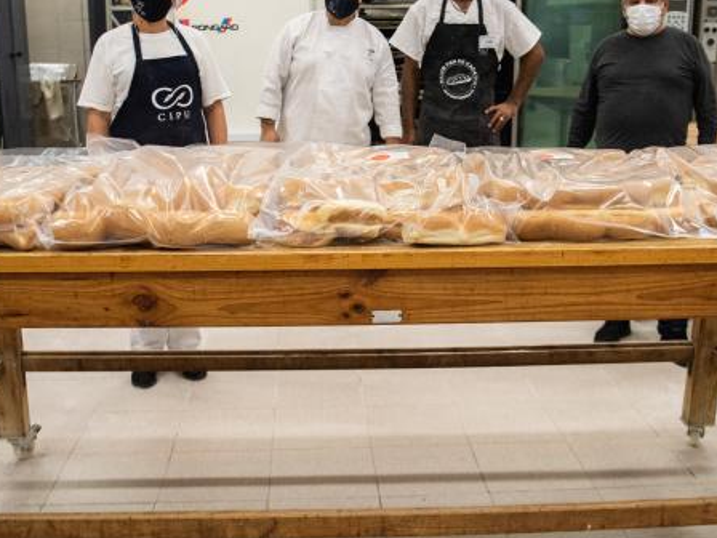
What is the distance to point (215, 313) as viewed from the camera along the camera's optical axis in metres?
1.61

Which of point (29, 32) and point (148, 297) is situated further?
point (29, 32)

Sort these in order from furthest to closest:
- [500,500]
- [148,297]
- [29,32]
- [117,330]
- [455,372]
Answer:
[29,32], [117,330], [455,372], [500,500], [148,297]

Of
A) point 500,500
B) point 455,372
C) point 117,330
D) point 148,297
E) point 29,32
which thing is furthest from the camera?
point 29,32

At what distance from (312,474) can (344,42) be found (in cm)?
174

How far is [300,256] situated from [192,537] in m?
0.64

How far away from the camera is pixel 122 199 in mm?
1655

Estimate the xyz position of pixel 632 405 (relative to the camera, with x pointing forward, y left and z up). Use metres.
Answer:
(2.96, -0.95, -0.47)

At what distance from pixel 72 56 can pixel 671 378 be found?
6520 millimetres

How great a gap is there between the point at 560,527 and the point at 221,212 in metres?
0.94

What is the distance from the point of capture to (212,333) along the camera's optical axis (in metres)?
3.84

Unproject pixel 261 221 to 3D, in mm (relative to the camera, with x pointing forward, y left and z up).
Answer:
(1627, 183, 90)

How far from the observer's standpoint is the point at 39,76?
709 centimetres

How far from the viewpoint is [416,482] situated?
2471mm

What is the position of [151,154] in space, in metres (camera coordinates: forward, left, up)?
(1.89, 0.46, 0.25)

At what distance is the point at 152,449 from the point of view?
269 centimetres

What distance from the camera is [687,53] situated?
3244 mm

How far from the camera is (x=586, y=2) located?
4517mm

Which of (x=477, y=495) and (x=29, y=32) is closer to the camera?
(x=477, y=495)

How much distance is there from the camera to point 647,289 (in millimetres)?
1639

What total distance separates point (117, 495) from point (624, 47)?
244cm

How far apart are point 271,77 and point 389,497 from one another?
1.78 m

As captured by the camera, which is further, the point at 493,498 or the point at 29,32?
the point at 29,32
